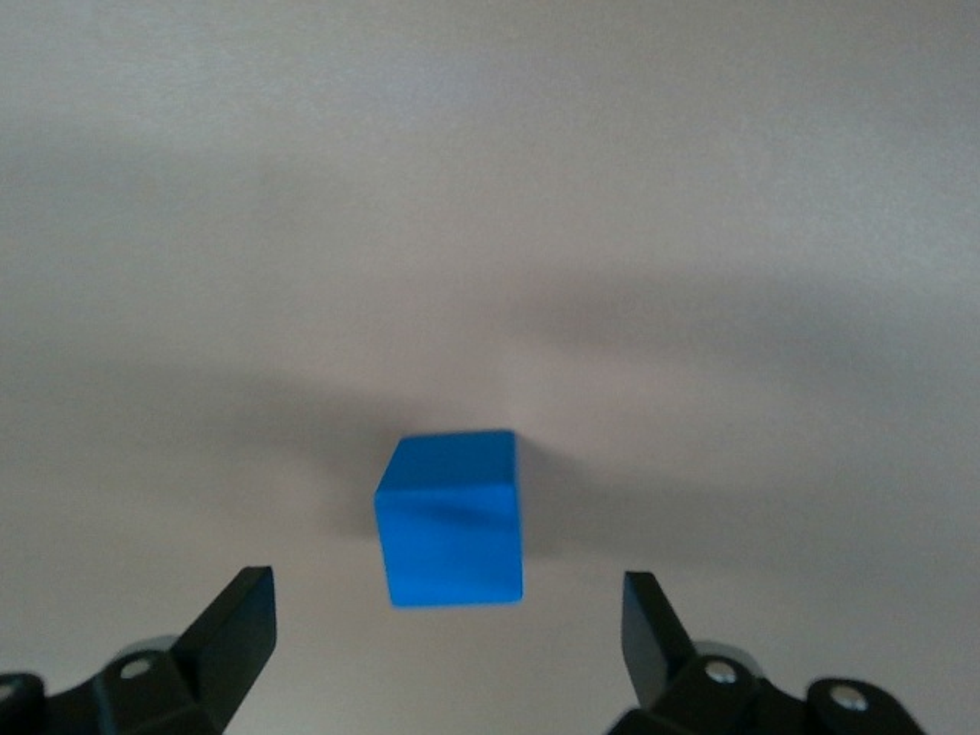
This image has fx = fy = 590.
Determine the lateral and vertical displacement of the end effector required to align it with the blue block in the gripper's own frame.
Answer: Left 0.5 cm, up 0.2 cm.
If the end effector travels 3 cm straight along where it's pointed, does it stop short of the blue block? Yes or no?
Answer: Yes.
